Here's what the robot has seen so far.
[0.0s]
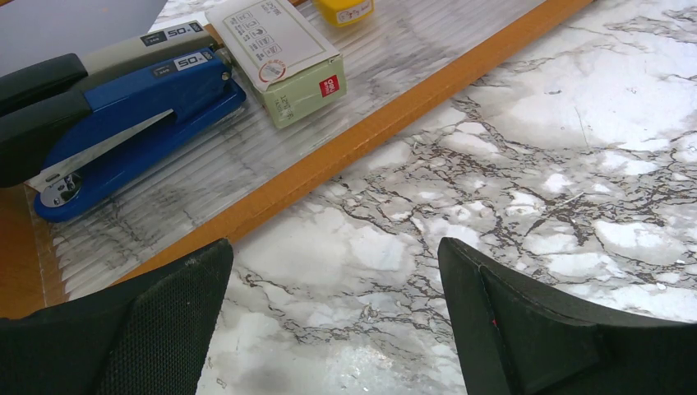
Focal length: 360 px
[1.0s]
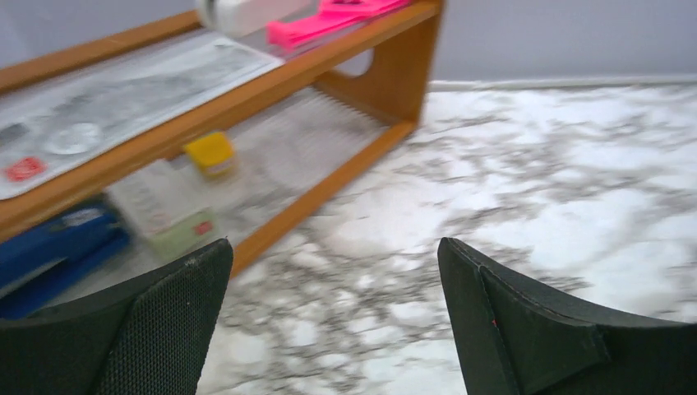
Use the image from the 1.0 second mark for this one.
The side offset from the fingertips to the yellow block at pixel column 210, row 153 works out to 5.4 inches left.
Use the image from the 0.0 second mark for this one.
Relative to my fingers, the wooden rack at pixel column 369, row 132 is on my right.
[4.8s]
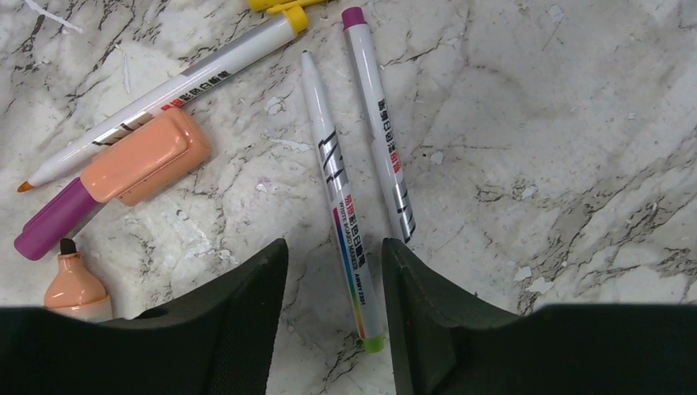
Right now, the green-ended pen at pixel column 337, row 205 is 0.7 inches from the gripper tips.
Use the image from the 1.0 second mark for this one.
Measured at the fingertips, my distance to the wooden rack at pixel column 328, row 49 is 6.9 inches.
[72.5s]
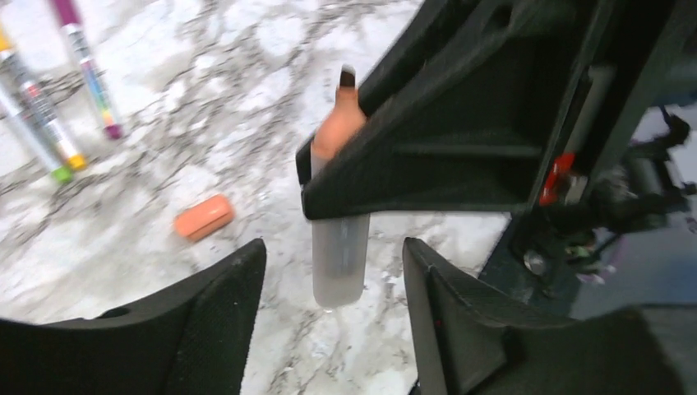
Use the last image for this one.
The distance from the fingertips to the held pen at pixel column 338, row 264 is 0.3 inches.
